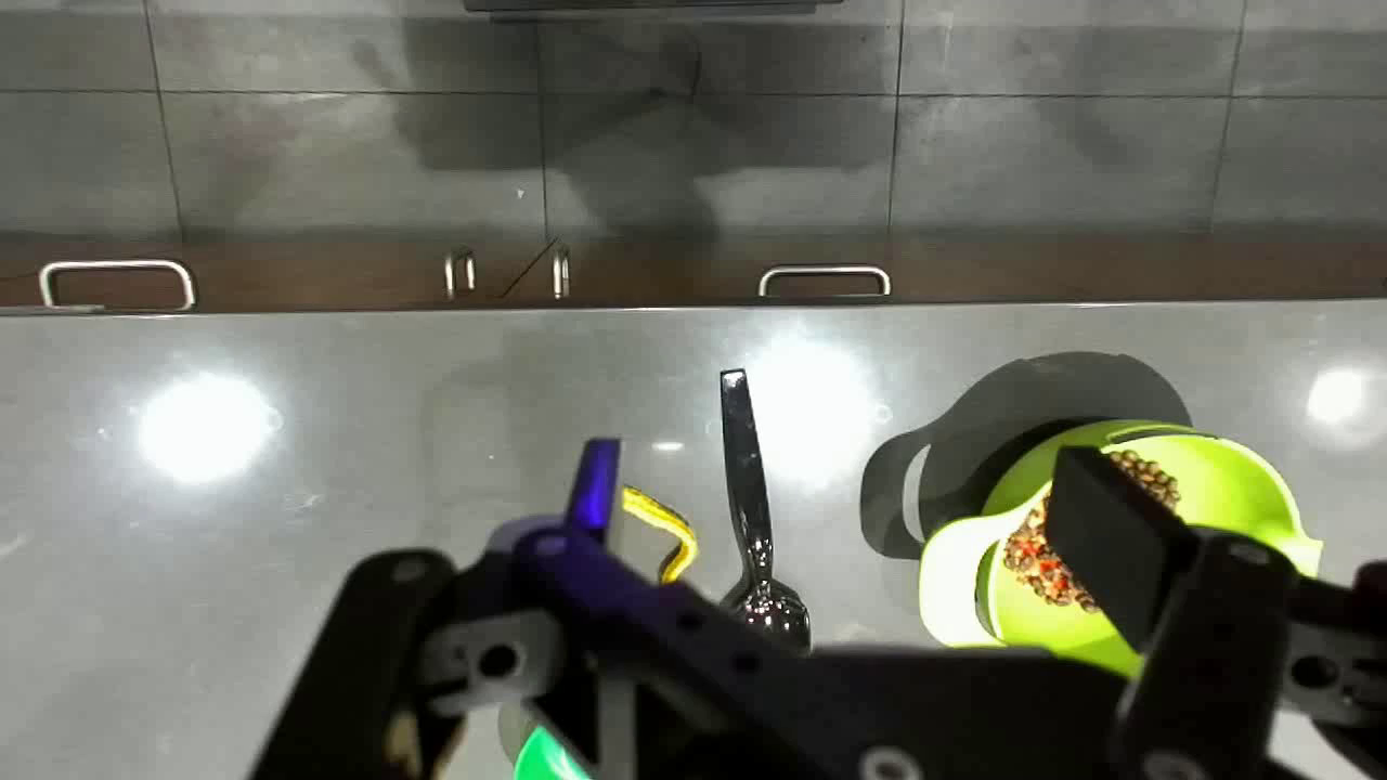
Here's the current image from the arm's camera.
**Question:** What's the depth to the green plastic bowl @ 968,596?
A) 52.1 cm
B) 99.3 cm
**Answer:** A

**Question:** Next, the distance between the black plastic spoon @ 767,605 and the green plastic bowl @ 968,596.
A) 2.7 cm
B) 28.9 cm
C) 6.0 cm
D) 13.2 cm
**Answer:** D

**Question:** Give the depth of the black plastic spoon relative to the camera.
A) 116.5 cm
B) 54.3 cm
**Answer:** B

